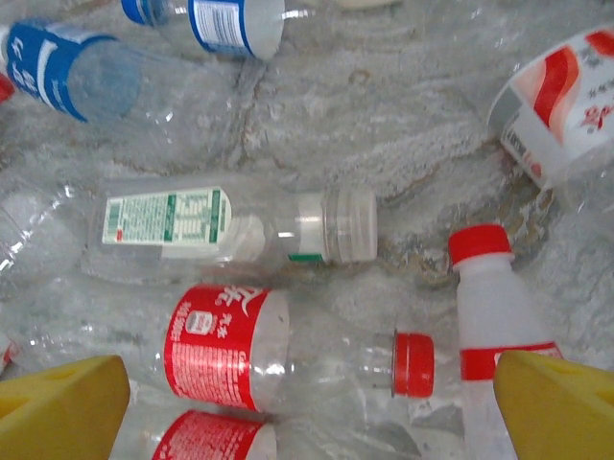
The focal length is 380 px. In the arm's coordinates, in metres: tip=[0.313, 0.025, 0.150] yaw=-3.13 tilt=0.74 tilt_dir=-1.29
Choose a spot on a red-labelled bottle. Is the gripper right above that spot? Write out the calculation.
Red-labelled bottle: pixel (221, 345)
Going straight down, the gripper lands at: (361, 351)
Offset right in the picture ~ -0.061 m
Offset up in the picture ~ 0.005 m
Picture right, in the arm's axes = (cos(yaw), sin(yaw)) = (cos(-3.13), sin(-3.13)) = (-1.000, -0.012)
Picture up, in the arm's axes = (-sin(yaw), cos(yaw)) = (0.012, -1.000)
Move = offset right * picture right + offset up * picture up = -0.061 * (-1.000, -0.012) + 0.005 * (0.012, -1.000) = (0.061, -0.004) m
Goal = tip + move = (0.313, 0.025) + (0.061, -0.004) = (0.374, 0.021) m
Length of the move = sqrt(0.061**2 + (-0.004)**2) = 0.061 m
Lined up (within 0.02 m)? 0.061 >= 0.02, so no
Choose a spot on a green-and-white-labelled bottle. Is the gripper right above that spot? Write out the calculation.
Green-and-white-labelled bottle: pixel (182, 225)
Going straight down, the gripper lands at: (361, 351)
Offset right in the picture ~ -0.086 m
Offset up in the picture ~ 0.066 m
Picture right, in the arm's axes = (cos(yaw), sin(yaw)) = (cos(-3.13), sin(-3.13)) = (-1.000, -0.012)
Picture up, in the arm's axes = (-sin(yaw), cos(yaw)) = (0.012, -1.000)
Move = offset right * picture right + offset up * picture up = -0.086 * (-1.000, -0.012) + 0.066 * (0.012, -1.000) = (0.087, -0.065) m
Goal = tip + move = (0.313, 0.025) + (0.087, -0.065) = (0.400, -0.040) m
Length of the move = sqrt(0.087**2 + (-0.065)**2) = 0.109 m
Lined up (within 0.02 m)? 0.109 >= 0.02, so no
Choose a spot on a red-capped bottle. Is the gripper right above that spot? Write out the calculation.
Red-capped bottle: pixel (499, 316)
Going straight down, the gripper lands at: (361, 351)
Offset right in the picture ~ 0.066 m
Offset up in the picture ~ 0.014 m
Picture right, in the arm's axes = (cos(yaw), sin(yaw)) = (cos(-3.13), sin(-3.13)) = (-1.000, -0.012)
Picture up, in the arm's axes = (-sin(yaw), cos(yaw)) = (0.012, -1.000)
Move = offset right * picture right + offset up * picture up = 0.066 * (-1.000, -0.012) + 0.014 * (0.012, -1.000) = (-0.066, -0.015) m
Goal = tip + move = (0.313, 0.025) + (-0.066, -0.015) = (0.247, 0.010) m
Length of the move = sqrt((-0.066)**2 + (-0.015)**2) = 0.068 m
Lined up (within 0.02 m)? 0.068 >= 0.02, so no
